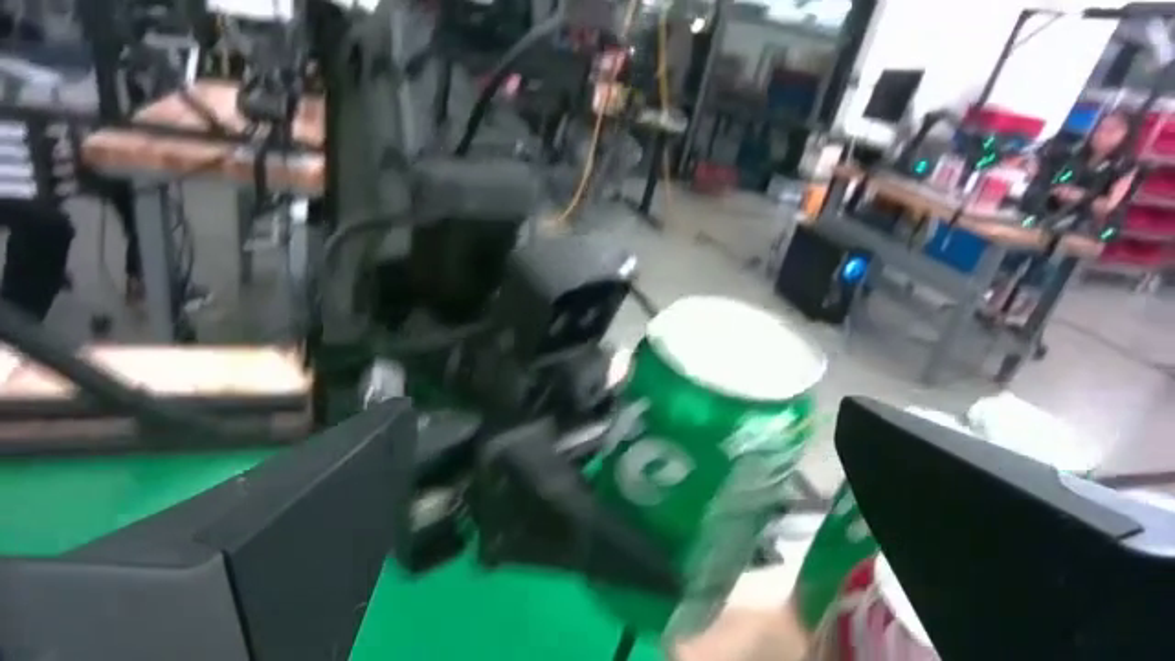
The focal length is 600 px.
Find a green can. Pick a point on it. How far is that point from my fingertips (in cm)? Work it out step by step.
Where the fingertips would meet: at (641, 427), depth ≈ 10.9 cm
Green can: at (711, 428), depth ≈ 17.6 cm
Forward = object depth - fingertip depth = 17.6 - 10.9 = 6.7 cm
Right of the fingertips ≈ 2.7 cm
Down from the fingertips ≈ 1.2 cm
Distance = sqrt(forward^2 + right^2 + down^2) = sqrt(6.7^2 + 2.7^2 + 1.2^2) = 7.3 cm
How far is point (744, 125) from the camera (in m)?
4.898
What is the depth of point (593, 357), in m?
0.276
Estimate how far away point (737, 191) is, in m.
5.181
